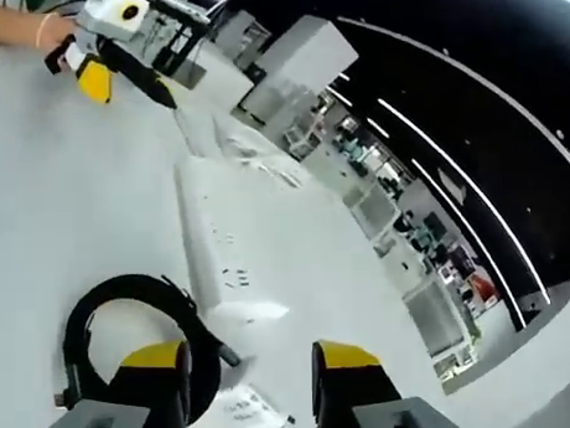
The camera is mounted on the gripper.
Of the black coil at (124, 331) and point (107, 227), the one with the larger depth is point (107, 227).
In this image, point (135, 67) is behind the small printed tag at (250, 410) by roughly 11.4 cm.
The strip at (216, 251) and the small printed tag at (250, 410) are 14.1 cm apart.
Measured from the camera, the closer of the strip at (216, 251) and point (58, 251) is point (58, 251).
